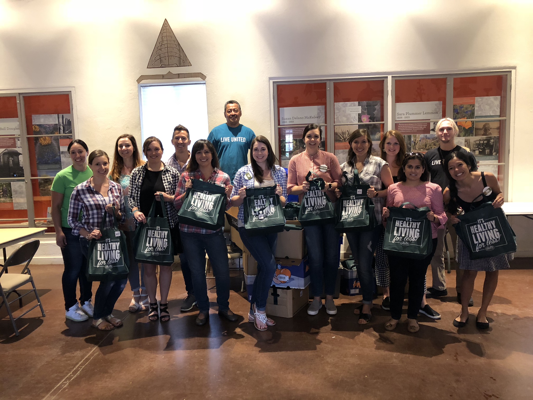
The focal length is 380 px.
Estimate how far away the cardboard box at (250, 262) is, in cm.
383.8
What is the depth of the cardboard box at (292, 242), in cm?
361.1
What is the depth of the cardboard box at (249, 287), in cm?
382.8
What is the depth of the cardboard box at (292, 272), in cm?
359.0
